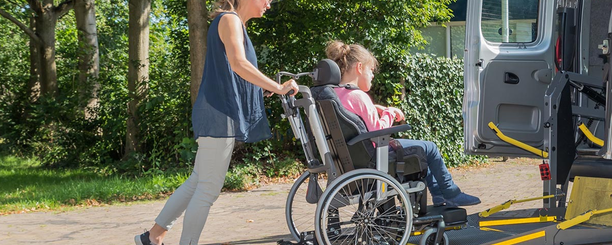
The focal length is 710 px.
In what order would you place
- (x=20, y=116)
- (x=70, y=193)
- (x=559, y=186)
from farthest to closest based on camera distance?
(x=20, y=116) > (x=70, y=193) > (x=559, y=186)

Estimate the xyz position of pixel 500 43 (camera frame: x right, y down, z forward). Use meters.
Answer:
(1.71, -0.70, 6.28)

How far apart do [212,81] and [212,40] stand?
0.25 m

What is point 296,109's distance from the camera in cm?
459

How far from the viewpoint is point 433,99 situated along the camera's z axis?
39.0 ft

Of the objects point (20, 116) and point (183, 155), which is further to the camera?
point (20, 116)

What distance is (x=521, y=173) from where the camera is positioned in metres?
10.8

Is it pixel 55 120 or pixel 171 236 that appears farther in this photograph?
pixel 55 120

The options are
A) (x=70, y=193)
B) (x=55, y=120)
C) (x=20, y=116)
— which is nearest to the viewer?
(x=70, y=193)

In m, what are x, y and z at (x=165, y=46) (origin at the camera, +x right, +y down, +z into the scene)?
(-4.58, -2.48, 23.17)

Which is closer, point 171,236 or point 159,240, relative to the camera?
point 159,240

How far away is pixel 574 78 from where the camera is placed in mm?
5336

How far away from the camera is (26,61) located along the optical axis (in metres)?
22.4

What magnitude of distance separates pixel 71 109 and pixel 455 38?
10021mm

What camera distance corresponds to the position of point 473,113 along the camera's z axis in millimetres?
6093

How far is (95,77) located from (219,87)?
12808 mm

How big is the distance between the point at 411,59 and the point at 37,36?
39.0ft

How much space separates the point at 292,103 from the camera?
4.59 metres

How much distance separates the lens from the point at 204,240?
20.6ft

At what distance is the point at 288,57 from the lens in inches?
450

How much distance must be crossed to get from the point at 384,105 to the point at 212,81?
739 cm

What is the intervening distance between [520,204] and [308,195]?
3236 mm

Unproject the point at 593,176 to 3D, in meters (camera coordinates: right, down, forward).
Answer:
(2.25, 0.42, 5.61)
